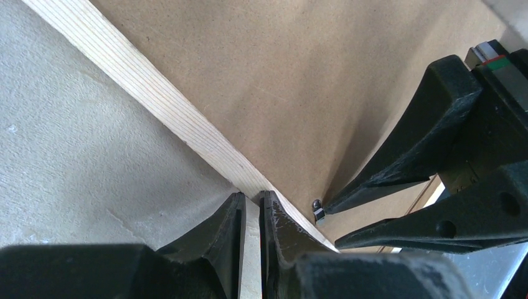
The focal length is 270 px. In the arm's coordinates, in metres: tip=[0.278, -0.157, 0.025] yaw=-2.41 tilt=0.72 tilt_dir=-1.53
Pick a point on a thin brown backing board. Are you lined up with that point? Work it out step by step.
Thin brown backing board: at (297, 71)
Going straight down, the gripper lands at: (241, 186)
Offset right in the picture ≈ 0.037 m
Offset up in the picture ≈ 0.066 m
Picture right, in the arm's axes = (cos(yaw), sin(yaw)) = (cos(-2.41), sin(-2.41)) = (-0.744, -0.668)
Picture up, in the arm's axes = (-sin(yaw), cos(yaw)) = (0.668, -0.744)
Move = offset right × picture right + offset up × picture up = 0.037 × (-0.744, -0.668) + 0.066 × (0.668, -0.744) = (0.017, -0.074) m
Target = tip + move = (0.278, -0.157) + (0.017, -0.074) = (0.295, -0.231) m
Distance to move = √(0.017² + (-0.074)²) = 0.076 m
Lined up (within 0.02 m)? 0.076 ≥ 0.02, so no
